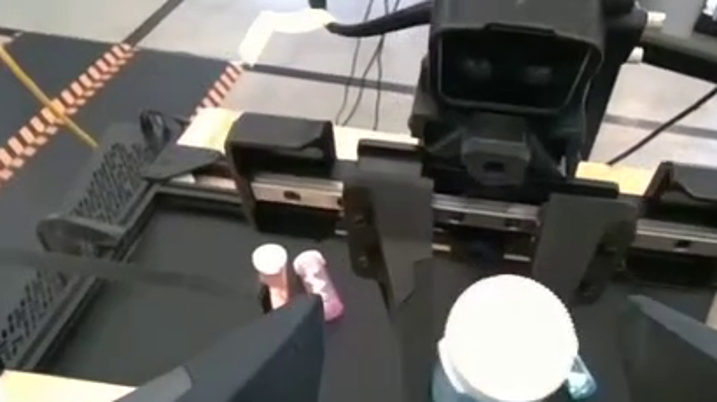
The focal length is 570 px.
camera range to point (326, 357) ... 0.5 metres
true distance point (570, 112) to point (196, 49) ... 2.7 metres
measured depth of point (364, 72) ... 2.6 metres
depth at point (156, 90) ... 2.4 metres
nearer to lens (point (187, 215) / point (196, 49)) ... point (187, 215)
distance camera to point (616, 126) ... 2.2 metres
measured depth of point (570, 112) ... 0.2 metres
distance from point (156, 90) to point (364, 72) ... 0.9 metres
